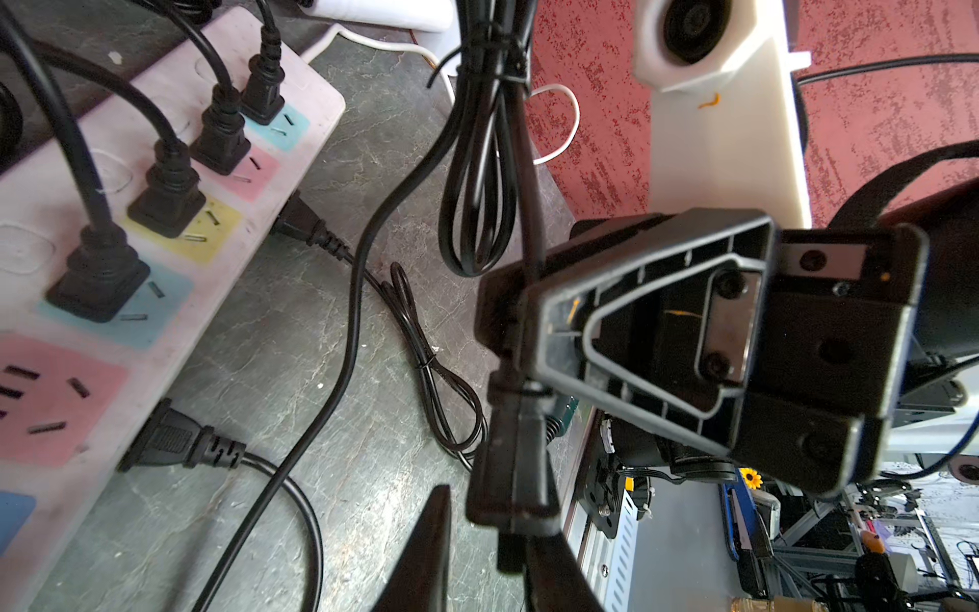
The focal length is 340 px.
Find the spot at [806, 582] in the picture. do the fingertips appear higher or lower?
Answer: higher
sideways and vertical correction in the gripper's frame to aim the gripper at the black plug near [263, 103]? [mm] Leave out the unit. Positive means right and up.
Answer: -126, 95
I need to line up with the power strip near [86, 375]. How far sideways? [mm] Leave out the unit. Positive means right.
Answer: -147
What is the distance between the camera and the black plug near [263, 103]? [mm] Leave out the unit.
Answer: 195
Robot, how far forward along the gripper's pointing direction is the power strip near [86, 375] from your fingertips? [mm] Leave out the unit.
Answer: 40
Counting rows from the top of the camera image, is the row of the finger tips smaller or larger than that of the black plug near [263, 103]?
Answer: larger
